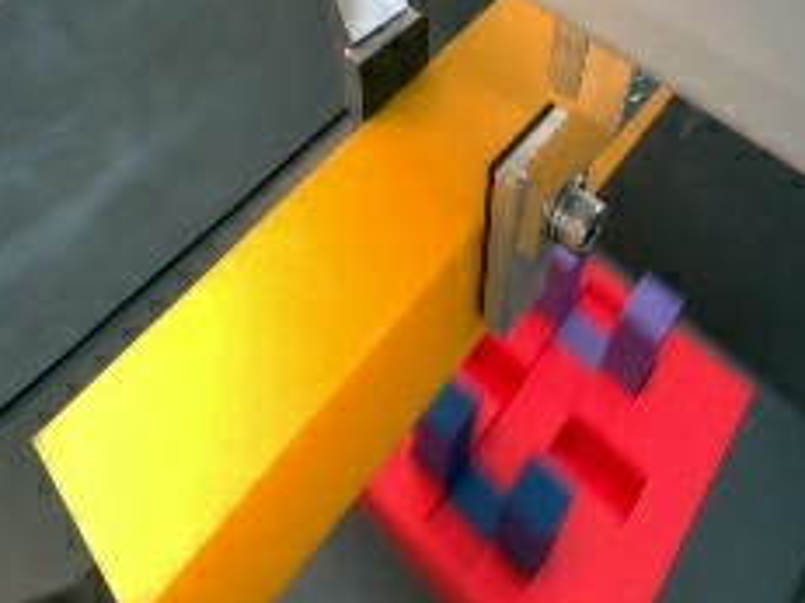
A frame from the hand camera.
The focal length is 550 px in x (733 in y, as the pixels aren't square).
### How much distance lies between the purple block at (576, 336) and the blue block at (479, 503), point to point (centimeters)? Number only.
13.4

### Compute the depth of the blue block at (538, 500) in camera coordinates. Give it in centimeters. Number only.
31.0

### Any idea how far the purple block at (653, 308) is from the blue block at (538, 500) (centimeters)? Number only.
13.5

